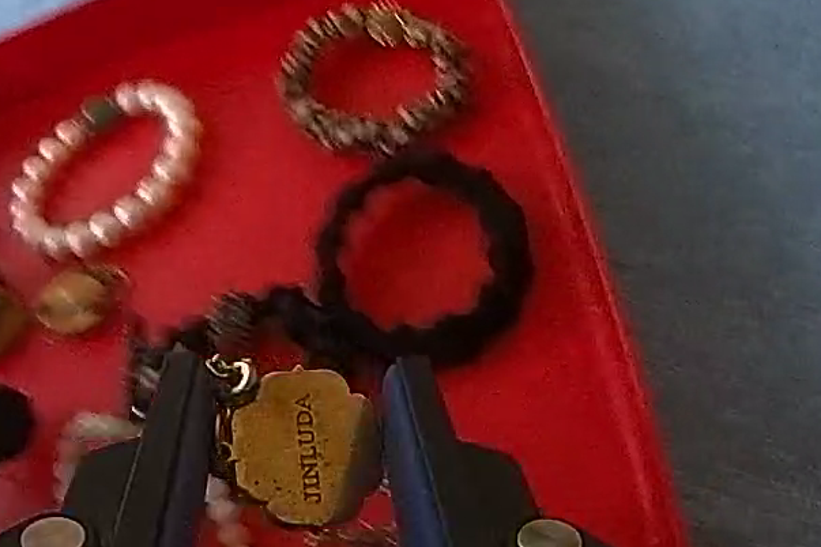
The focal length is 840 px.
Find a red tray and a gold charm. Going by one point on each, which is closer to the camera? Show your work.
Red tray: pixel (557, 392), depth ≈ 16.6 cm
Gold charm: pixel (72, 301), depth ≈ 23.2 cm
Comparison: 16.6 < 23.2
Closer: red tray
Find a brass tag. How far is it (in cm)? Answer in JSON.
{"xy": [307, 436], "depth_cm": 11.6}
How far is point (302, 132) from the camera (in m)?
0.244
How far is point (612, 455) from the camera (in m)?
0.152
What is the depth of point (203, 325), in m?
0.205
